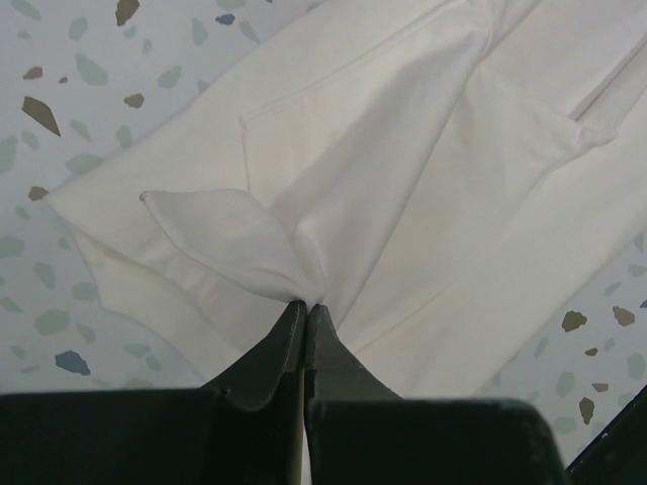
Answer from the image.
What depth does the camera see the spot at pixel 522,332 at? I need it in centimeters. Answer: Approx. 27.7 centimeters
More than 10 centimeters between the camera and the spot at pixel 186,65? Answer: Yes
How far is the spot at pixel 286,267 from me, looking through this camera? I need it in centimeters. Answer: Approx. 16.9 centimeters
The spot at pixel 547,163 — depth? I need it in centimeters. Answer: Approx. 27.0 centimeters
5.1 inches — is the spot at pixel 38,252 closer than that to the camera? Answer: No
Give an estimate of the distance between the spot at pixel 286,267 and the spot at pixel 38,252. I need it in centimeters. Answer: Approx. 16.7 centimeters
